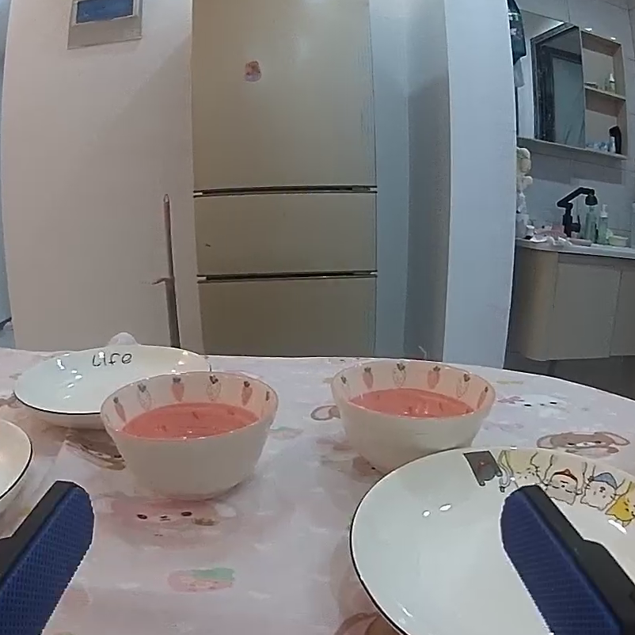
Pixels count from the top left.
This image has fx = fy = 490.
Of the two sideways gaps around the small white bowl seen at column 183, row 469, is the gap to the left border the larger one?
[A] yes
[B] no
Answer:
[B] no
If a grasp were aimed at the exact centre of this view, on which side of the gripper would the small white bowl seen at column 183, row 469 be, left or right?
[A] right
[B] left
Answer:
[B] left
